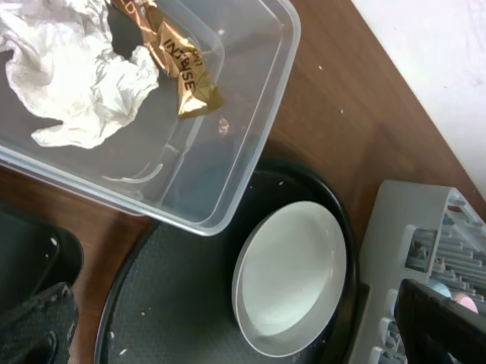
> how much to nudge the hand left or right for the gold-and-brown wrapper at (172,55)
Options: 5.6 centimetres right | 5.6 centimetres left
5.6 centimetres left
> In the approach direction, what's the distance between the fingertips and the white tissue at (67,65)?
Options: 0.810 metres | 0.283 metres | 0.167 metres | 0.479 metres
0.167 metres
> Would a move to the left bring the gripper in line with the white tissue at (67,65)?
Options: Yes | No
Yes
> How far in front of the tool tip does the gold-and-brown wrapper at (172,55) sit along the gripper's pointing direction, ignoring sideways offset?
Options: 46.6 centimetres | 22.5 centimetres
22.5 centimetres
